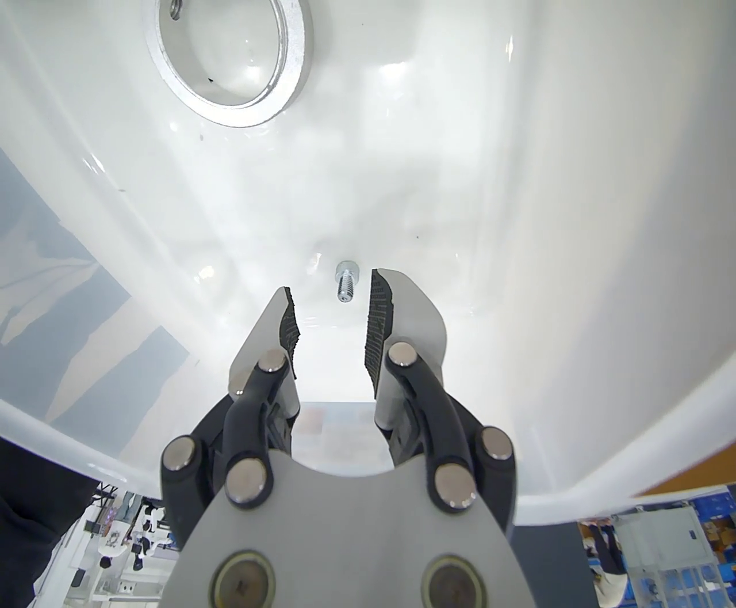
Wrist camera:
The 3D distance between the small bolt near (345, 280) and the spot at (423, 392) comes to 7.8 cm.
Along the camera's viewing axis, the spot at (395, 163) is 11.1 cm out.
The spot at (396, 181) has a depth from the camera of 11.6 cm.
